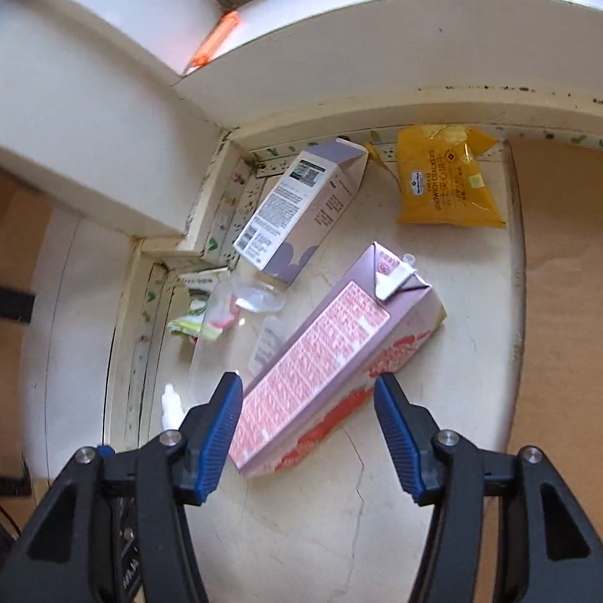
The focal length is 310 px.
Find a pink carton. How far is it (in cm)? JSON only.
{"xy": [332, 365], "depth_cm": 13.0}
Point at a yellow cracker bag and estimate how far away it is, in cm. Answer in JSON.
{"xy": [448, 181], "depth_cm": 14.0}
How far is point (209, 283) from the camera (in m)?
0.232
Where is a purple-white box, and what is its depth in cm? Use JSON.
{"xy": [302, 206], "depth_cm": 18.0}
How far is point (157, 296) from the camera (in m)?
0.282
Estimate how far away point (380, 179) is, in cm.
19.6
